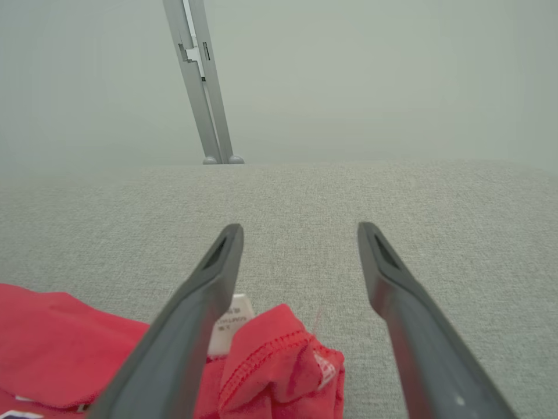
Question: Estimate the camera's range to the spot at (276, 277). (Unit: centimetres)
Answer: 23 centimetres

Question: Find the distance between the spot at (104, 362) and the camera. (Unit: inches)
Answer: 7 inches

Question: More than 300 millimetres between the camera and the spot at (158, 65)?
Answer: yes

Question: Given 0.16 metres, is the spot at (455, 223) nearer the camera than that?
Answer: no

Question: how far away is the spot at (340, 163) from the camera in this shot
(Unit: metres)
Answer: 0.41 metres

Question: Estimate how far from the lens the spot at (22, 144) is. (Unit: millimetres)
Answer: 799 millimetres

